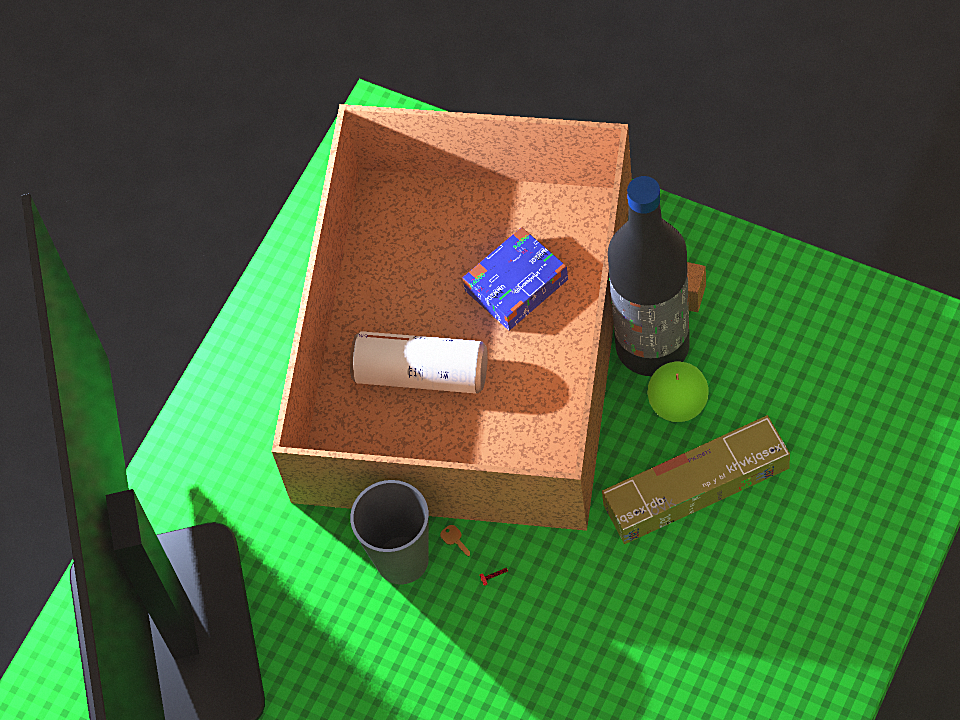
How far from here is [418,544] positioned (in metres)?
2.372

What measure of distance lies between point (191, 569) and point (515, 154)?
0.549 m

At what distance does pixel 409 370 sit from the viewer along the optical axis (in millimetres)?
2510

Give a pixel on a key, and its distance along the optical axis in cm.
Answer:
(454, 538), 247.0 cm

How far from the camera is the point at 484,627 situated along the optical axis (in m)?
2.426

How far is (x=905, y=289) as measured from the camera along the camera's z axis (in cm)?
255.7

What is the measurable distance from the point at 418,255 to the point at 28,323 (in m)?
1.155

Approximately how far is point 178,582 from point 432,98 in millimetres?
1487

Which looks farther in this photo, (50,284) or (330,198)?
(330,198)

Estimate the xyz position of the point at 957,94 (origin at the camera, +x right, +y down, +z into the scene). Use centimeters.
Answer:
(70.0, -38.9, 365.5)

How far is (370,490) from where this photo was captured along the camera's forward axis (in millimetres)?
2389

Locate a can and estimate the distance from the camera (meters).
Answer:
[418,362], 2.508 meters

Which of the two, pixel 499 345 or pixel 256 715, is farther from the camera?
pixel 499 345

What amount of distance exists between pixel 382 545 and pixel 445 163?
434 millimetres

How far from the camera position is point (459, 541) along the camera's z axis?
2.468 m

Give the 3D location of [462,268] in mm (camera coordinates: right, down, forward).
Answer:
(-18, -96, 2611)

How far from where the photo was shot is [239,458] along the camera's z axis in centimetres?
253.5

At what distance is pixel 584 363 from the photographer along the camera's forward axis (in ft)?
8.356

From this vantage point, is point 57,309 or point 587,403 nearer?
point 57,309
